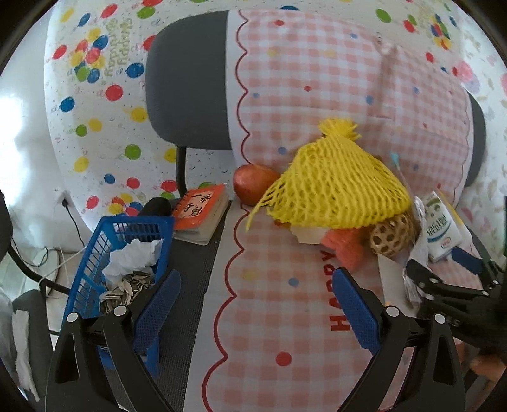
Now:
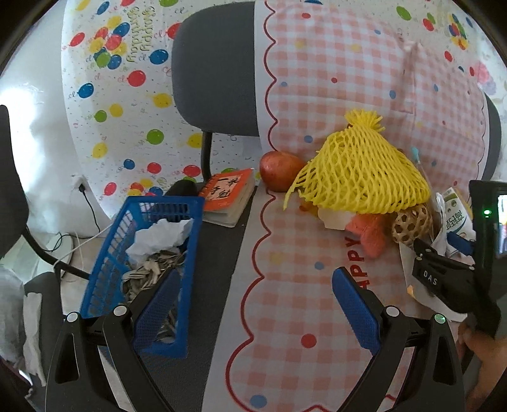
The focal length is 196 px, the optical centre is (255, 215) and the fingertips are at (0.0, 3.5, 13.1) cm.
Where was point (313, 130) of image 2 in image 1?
[287, 141]
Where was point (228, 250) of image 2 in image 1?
[201, 268]
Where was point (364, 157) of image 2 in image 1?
[337, 168]
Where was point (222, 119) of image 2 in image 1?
[194, 133]
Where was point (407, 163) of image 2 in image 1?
[385, 170]
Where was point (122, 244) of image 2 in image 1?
[97, 265]
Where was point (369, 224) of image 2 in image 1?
[344, 237]
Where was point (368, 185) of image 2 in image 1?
[339, 198]
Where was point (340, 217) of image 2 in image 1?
[313, 231]
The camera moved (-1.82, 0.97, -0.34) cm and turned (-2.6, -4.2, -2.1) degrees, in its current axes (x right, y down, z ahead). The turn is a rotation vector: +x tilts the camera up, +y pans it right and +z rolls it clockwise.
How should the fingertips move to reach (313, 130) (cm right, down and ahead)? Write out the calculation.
Same point in image 1: (287, 141)
Lens distortion: too large to triangulate
Estimated depth ≈ 28.8 cm
Right of the camera ≈ 9.6 cm
Down from the camera ≈ -14.0 cm
From the fingertips = (right, down, depth) - fingertips = (9.6, -14.0, 28.8) - (0.0, 3.5, 13.1) = (9.6, -17.5, 15.7) cm
Would the fingertips close on that exact spot? no
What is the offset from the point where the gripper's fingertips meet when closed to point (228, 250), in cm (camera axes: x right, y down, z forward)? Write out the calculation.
Same point in image 1: (201, 268)
Lens distortion: too large to triangulate
Estimated depth ≈ 23.9 cm
Right of the camera = (x - centre x) × depth / focal length = (228 - 255) × 23.9 / 196 = -3.3 cm
Down from the camera = (y - centre y) × depth / focal length = (250 - 215) × 23.9 / 196 = 4.3 cm
From the fingertips = (right, down, depth) - fingertips = (-3.3, 4.3, 23.9) - (0.0, 3.5, 13.1) = (-3.3, 0.8, 10.8) cm
Would the fingertips close on that exact spot? no
